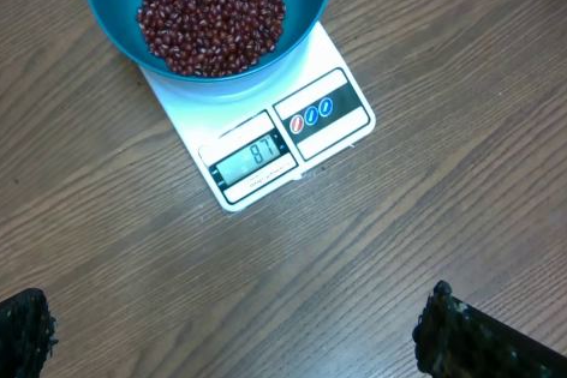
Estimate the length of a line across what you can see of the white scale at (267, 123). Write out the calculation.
Physical size ~ 15.3 cm
Opposite edges: (185, 143), (342, 57)
Size in the image = sqrt((342 - 185)**2 + (143 - 57)**2) = 179 px
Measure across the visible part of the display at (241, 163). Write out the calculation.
Physical size ~ 5.1 cm
Opposite edges: (222, 175), (274, 144)
Size in the image = sqrt((274 - 222)**2 + (175 - 144)**2) = 61 px
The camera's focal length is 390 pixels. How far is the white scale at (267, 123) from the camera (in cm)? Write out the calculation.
Distance from the camera = focal length * physical size / size in the image = 390 * 15.3 / 179 = 33.3 cm
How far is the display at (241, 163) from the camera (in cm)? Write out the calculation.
Distance from the camera = focal length * physical size / size in the image = 390 * 5.1 / 61 = 32.6 cm
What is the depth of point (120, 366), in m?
0.336
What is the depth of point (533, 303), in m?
0.337
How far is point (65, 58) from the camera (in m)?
0.357
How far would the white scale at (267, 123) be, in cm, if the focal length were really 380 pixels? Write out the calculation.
Distance from the camera = focal length * physical size / size in the image = 380 * 15.3 / 179 = 32.5 cm
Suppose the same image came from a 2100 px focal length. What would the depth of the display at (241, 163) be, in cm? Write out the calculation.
Distance from the camera = focal length * physical size / size in the image = 2100 * 5.1 / 61 = 175.6 cm
